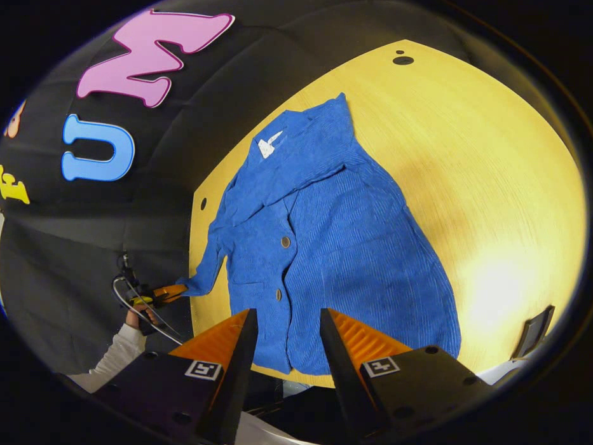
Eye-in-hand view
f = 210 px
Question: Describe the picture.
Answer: A wide-angle view past a gripper's black and orange fingers shows a blue buttoned garment spread on a yellow table, with another gripper held by a hand at the left and colorful letters on a dark backdrop.

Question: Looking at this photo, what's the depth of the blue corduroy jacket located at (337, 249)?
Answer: Roughly 0.29 m

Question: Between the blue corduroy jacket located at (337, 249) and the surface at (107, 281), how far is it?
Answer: Roughly 1.07 m

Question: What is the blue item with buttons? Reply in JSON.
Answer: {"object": "jacket"}

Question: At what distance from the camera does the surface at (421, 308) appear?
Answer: Roughly 0.19 m

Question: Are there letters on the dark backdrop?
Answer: Yes, there are colorful letters on the dark backdrop.

